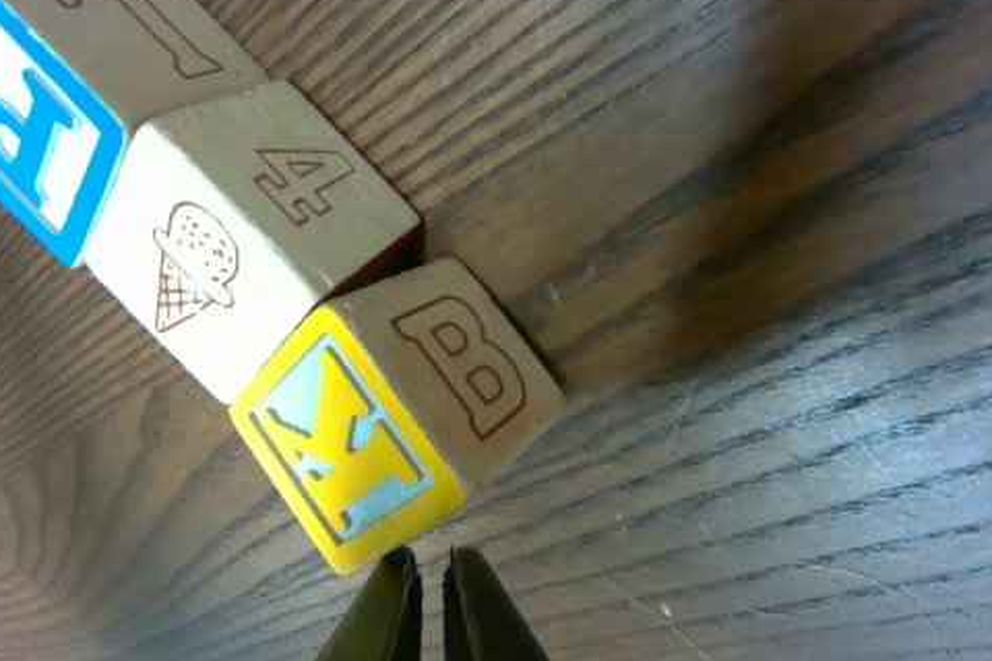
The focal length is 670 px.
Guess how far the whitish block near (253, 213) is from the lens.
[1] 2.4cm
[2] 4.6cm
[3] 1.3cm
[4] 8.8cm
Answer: [4]
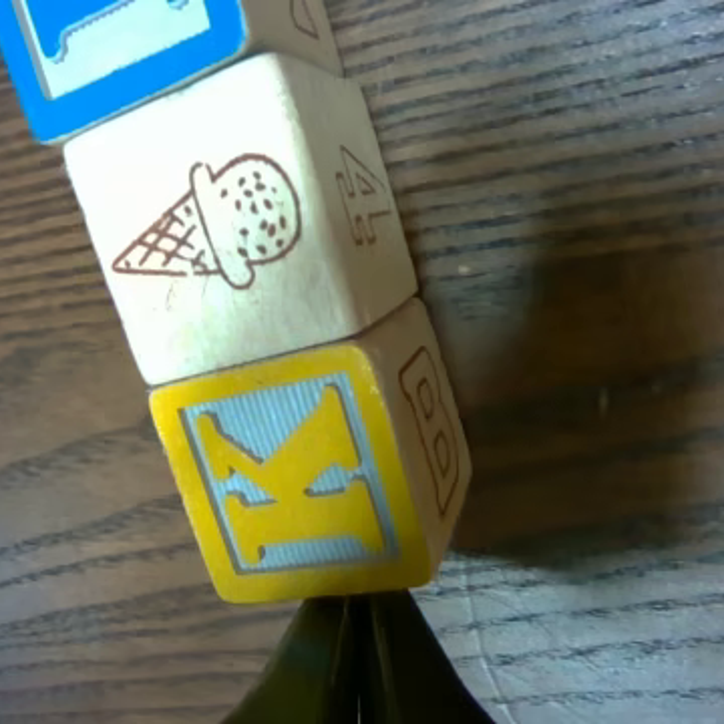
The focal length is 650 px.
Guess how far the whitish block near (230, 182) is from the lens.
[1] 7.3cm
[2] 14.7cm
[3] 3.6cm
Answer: [1]
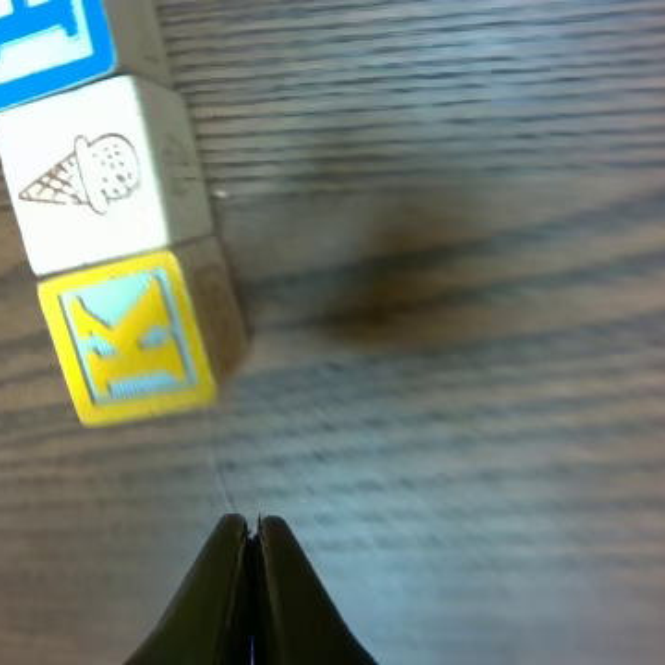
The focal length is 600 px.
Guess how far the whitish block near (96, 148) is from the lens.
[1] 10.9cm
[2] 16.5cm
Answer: [1]
